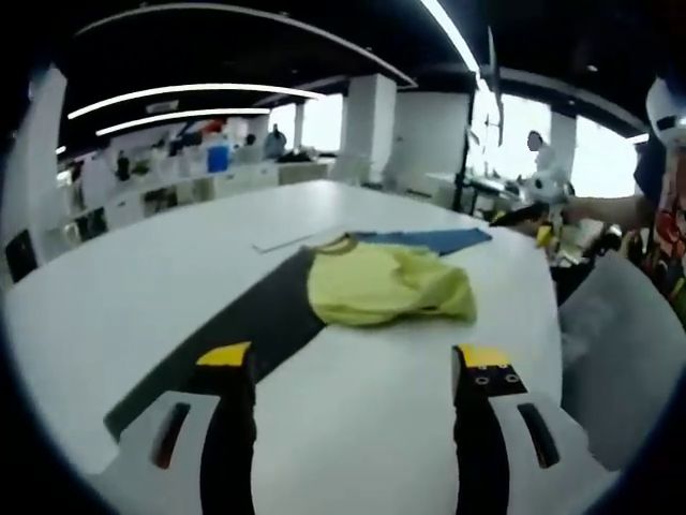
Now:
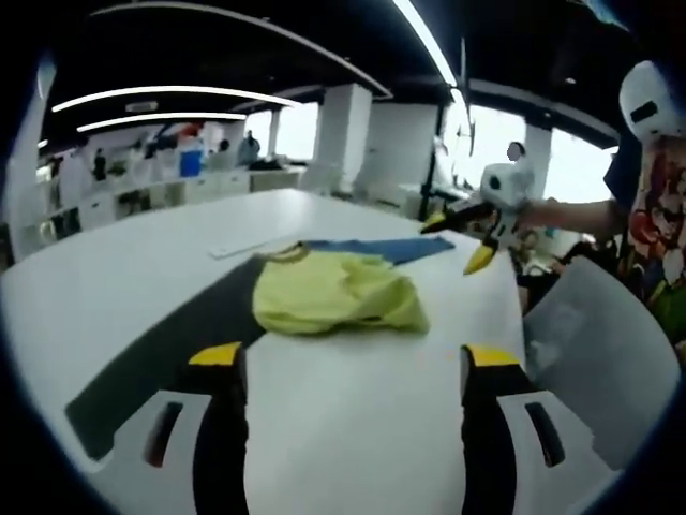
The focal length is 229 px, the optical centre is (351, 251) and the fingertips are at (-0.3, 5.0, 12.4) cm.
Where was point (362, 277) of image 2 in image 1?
[415, 267]
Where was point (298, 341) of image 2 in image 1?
[360, 333]
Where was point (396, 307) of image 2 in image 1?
[450, 297]
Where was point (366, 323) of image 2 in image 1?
[425, 312]
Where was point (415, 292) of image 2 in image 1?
[468, 282]
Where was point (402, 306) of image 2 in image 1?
[456, 295]
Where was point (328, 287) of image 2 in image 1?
[382, 278]
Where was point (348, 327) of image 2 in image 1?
[409, 316]
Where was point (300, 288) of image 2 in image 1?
[354, 279]
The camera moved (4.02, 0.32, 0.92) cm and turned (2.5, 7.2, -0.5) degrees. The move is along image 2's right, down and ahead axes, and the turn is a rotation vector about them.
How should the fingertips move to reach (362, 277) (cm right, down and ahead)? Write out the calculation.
Match in image 1: (415, 267)
Lens distortion: too large to triangulate
Depth by eye ≈ 34.1 cm
Right of the camera = (x − centre x) × depth / focal length = (362 − 351) × 34.1 / 229 = 1.6 cm
Down from the camera = (y − centre y) × depth / focal length = (277 − 251) × 34.1 / 229 = 3.9 cm
Offset = (right, down, depth) − fingertips = (1.6, 3.9, 34.1) − (-0.3, 5.0, 12.4) = (1.9, -1.1, 21.7) cm
Would closing now pinch that exact spot? no
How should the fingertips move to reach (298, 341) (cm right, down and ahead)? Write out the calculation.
Match in image 1: (360, 333)
Lens distortion: too large to triangulate
Depth by eye ≈ 26.0 cm
Right of the camera ≈ -6.5 cm
Down from the camera ≈ 11.1 cm
Offset = (right, down, depth) − fingertips = (-6.5, 11.1, 26.0) − (-0.3, 5.0, 12.4) = (-6.2, 6.1, 13.6) cm
Would closing now pinch that exact spot? no
